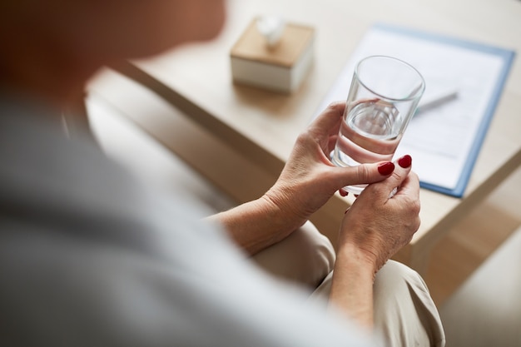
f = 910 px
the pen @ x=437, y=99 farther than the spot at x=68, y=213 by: 43.1 cm
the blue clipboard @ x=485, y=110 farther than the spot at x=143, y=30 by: 39.9 cm
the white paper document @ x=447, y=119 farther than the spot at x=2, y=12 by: 41.7 cm
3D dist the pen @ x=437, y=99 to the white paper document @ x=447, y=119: 3.4 cm
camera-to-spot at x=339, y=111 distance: 105.6 cm
